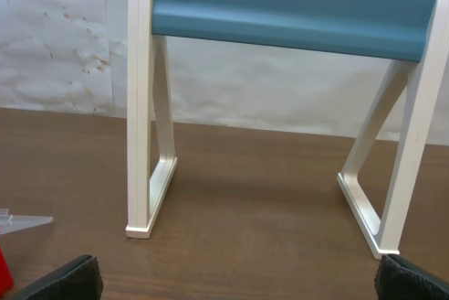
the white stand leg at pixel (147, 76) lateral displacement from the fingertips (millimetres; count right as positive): -91
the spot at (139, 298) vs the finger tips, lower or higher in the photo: lower
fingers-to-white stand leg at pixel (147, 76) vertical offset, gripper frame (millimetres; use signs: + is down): -14
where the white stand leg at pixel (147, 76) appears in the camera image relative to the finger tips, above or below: above
